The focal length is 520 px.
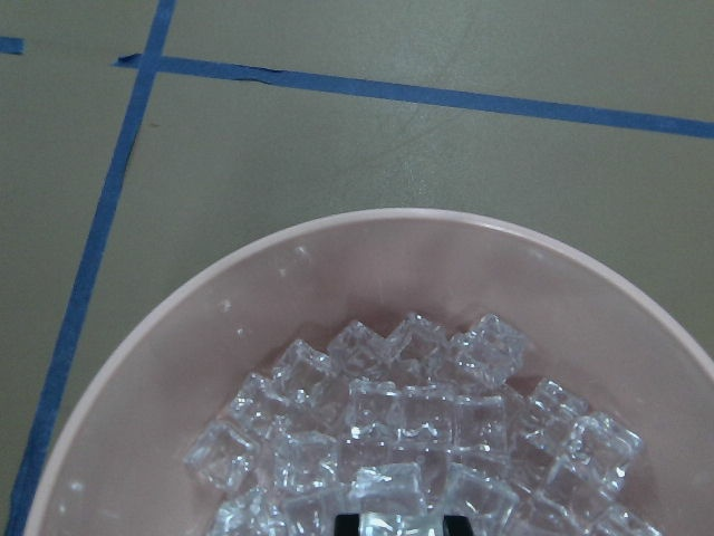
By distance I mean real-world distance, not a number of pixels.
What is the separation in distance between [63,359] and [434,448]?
0.174 meters

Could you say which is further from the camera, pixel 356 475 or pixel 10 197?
pixel 10 197

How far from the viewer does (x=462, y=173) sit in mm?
270

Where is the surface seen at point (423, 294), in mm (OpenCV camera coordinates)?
(25, 11, 198)

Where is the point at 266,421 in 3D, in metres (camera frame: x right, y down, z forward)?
(-0.036, 0.060, 0.200)

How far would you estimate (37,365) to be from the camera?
0.238 meters

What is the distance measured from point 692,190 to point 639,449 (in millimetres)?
160

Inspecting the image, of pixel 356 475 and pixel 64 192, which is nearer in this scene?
pixel 356 475

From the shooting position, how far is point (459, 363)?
0.665ft

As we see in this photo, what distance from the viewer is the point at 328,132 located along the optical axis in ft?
0.899

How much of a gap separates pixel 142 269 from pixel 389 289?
130mm

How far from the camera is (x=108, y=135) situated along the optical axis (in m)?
0.271

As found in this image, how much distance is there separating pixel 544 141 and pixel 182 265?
199mm

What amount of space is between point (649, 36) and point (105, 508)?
0.350 metres

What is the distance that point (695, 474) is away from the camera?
0.514 ft

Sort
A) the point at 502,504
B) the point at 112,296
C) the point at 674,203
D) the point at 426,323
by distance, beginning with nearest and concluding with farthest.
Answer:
the point at 502,504 → the point at 426,323 → the point at 112,296 → the point at 674,203

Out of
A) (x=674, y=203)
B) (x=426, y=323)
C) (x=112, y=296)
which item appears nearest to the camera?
(x=426, y=323)

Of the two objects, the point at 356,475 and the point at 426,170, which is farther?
the point at 426,170

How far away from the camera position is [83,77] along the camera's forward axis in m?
0.280

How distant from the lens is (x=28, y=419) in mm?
231

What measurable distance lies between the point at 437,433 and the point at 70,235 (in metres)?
0.200

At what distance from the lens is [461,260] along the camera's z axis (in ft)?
0.573

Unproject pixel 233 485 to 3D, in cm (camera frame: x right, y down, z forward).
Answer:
(-4.6, 8.1, 19.2)
